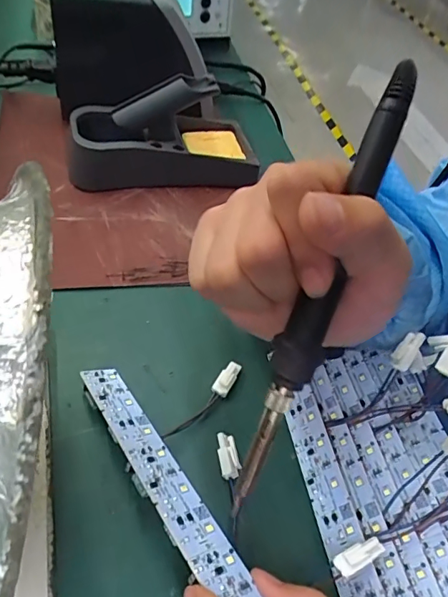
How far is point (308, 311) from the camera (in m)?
0.184
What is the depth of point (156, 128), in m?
0.382
